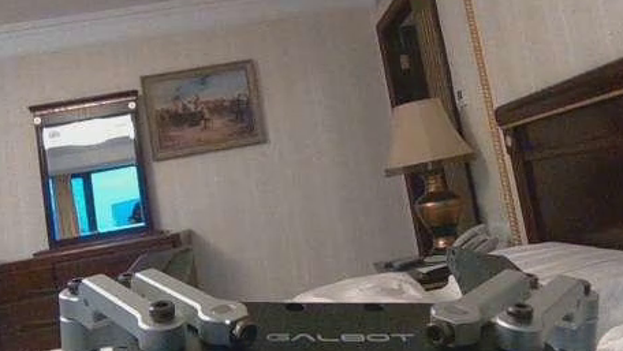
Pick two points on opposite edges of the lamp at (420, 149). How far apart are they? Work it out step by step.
Real size ≈ 56.2 cm
Edge pixels: (395, 108), (459, 211)
Apparent size = √((459 - 395)² + (211 - 108)²) = 121 px
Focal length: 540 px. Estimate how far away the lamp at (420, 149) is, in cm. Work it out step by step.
Depth = focal length · real size / apparent size = 540 · 56.2 / 121 = 250.8 cm
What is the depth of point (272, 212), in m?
3.68
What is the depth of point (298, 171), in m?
3.73
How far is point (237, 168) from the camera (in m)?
3.71
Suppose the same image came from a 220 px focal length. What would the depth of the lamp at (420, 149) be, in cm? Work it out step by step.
Depth = focal length · real size / apparent size = 220 · 56.2 / 121 = 102.2 cm
